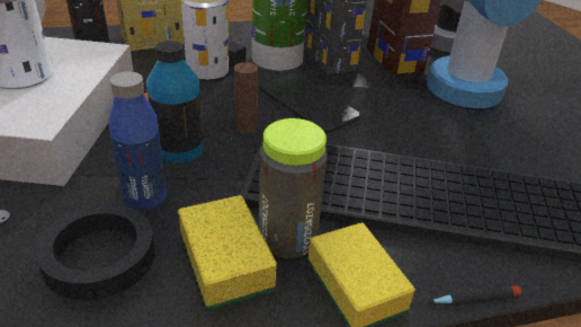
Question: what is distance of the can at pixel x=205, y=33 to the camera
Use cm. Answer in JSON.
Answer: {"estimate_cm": 75.9}

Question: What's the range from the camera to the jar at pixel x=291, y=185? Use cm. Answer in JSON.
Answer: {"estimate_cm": 45.9}

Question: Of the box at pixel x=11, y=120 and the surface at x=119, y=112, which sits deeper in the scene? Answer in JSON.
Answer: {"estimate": "box at pixel x=11, y=120"}

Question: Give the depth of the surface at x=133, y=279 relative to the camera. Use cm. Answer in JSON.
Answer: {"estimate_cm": 48.4}

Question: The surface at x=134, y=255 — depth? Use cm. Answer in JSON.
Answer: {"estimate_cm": 48.6}

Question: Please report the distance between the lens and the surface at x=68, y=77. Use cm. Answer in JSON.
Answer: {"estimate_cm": 66.5}

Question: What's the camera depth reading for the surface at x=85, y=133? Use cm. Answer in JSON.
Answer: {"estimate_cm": 63.4}

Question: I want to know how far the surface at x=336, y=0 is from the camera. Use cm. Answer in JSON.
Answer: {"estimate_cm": 77.7}

